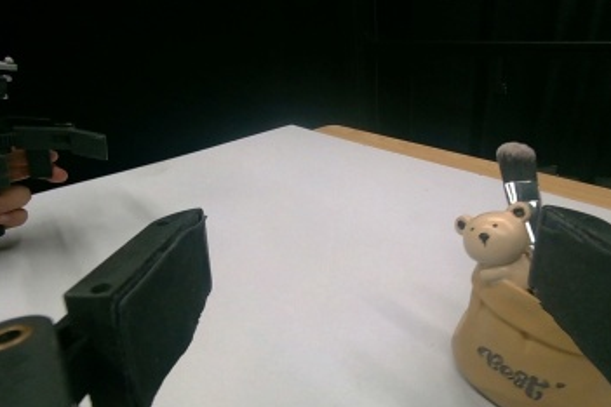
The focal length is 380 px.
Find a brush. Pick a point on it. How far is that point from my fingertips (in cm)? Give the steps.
Where the fingertips would meet: at (367, 223), depth ≈ 11.2 cm
Brush: at (516, 157), depth ≈ 20.5 cm
Ahead = object depth - fingertip depth = 20.5 - 11.2 = 9.3 cm
Right of the fingertips ≈ 8.8 cm
Down from the fingertips ≈ -3.1 cm
Total distance = √(ahead² + right² + down²) = √(9.3² + 8.8² + (-3.1)²) = 13.2 cm
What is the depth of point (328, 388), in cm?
21.4
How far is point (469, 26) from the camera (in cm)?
145.0
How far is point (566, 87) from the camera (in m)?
1.794
